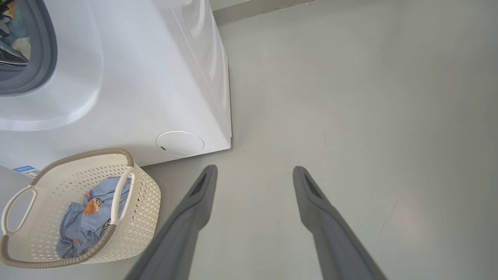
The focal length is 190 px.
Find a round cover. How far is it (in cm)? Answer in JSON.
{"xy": [179, 144], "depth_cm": 41.9}
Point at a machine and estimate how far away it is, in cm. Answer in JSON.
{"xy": [135, 77], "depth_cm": 27.2}
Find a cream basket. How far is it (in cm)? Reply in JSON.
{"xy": [148, 191], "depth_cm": 39.0}
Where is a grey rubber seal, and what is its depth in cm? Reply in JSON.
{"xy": [47, 50], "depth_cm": 24.3}
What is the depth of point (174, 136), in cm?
39.6
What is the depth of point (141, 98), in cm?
30.5
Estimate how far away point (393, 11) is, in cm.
61.4
